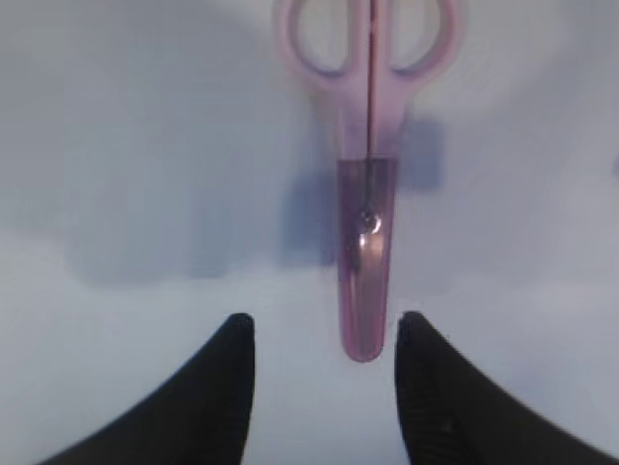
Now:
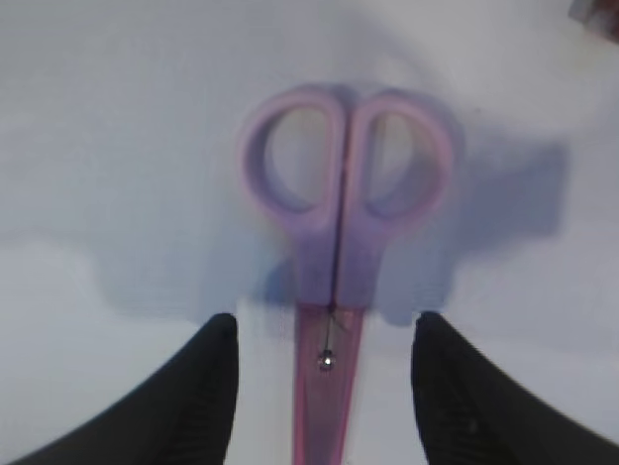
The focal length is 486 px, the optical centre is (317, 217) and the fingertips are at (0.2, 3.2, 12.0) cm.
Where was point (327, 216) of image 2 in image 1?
[360, 76]
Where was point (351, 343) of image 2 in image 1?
[387, 198]
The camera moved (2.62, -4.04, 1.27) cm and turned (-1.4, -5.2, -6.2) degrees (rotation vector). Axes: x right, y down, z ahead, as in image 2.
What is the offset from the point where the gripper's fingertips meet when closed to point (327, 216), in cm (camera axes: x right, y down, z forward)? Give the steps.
Match in image 1: (360, 76)
Lens distortion: small
Without the rotation = (360, 76) rotated by (1.4, 5.2, 6.2) degrees = (421, 69)
Shift in y = 69 - 216 = -147 px
Pixels from centre = 69 - 217 = -148 px
Depth = (focal length · move down - pixels from centre · move ahead) / shift = (486 · (-4.04) - (-148) · 1.27) / (-147) = (-1963.44 - (-187.96)) / (-147) = -1775.48 / (-147) = 12.1 cm
Right of the camera = (x - centre x) · depth / focal length = (327 - 317) · 12.1 / 486 = 0.2 cm
Down from the camera = (y - centre y) · depth / focal length = (216 - 217) · 12.1 / 486 = 0.0 cm
Offset = (right, down, depth) - fingertips = (0.2, 0.0, 12.1) - (0.2, 3.2, 12.0) = (0.0, -3.2, 0.1) cm
Between the fingers? no
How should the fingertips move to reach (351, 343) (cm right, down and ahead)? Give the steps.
Match in image 1: (387, 198)
Lens distortion: small
Without the rotation = (387, 198) rotated by (1.4, 5.2, 6.2) degrees = (435, 196)
Shift in y = 196 - 343 = -147 px
Pixels from centre = 196 - 217 = -21 px
Depth = (focal length · move down - pixels from centre · move ahead) / shift = (486 · (-4.04) - (-21) · 1.27) / (-147) = (-1963.44 - (-26.67)) / (-147) = -1936.77 / (-147) = 13.2 cm
Right of the camera = (x - centre x) · depth / focal length = (351 - 317) · 13.2 / 486 = 0.9 cm
Down from the camera = (y - centre y) · depth / focal length = (343 - 217) · 13.2 / 486 = 3.4 cm
Offset = (right, down, depth) - fingertips = (0.9, 3.4, 13.2) - (0.2, 3.2, 12.0) = (0.7, 0.2, 1.2) cm
Between the fingers? maybe
